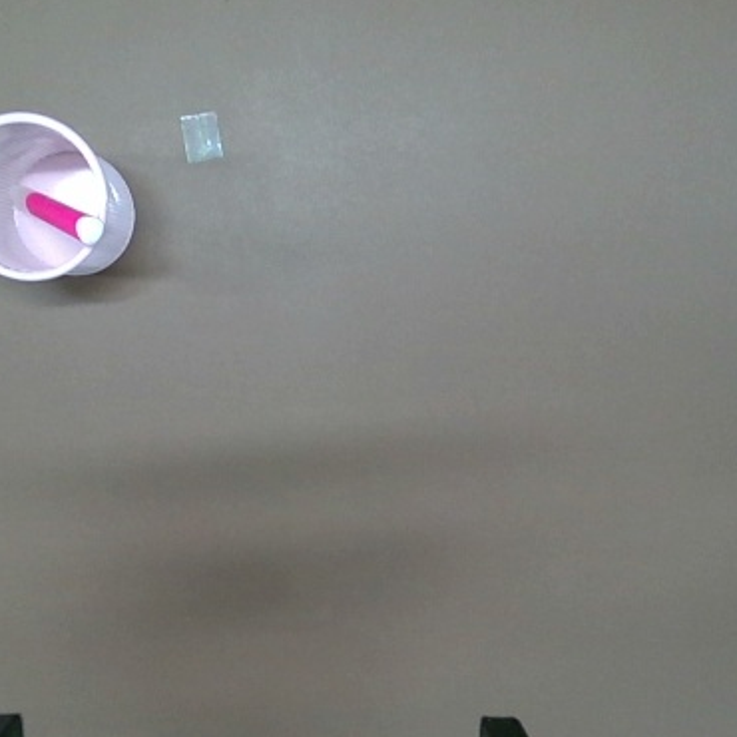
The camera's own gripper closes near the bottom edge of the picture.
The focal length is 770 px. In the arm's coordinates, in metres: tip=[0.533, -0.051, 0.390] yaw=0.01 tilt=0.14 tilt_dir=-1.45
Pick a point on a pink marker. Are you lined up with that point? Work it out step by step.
Pink marker: at (68, 220)
Going straight down, the gripper lands at: (278, 404)
Gap right in the picture ≈ -0.125 m
Gap up in the picture ≈ 0.127 m
Picture right, in the arm's axes = (cos(yaw), sin(yaw)) = (cos(0.01), sin(0.01)) = (1.000, 0.010)
Picture up, in the arm's axes = (-sin(yaw), cos(yaw)) = (-0.010, 1.000)
Move = gap right * picture right + gap up * picture up = -0.125 * (1.000, 0.010) + 0.127 * (-0.010, 1.000) = (-0.126, 0.126) m
Goal = tip + move = (0.533, -0.051) + (-0.126, 0.126) = (0.407, 0.075) m
Distance to move = sqrt((-0.126)^2 + 0.126^2) = 0.178 m
Lined up (within 0.02 m)? 0.178 >= 0.02, so no
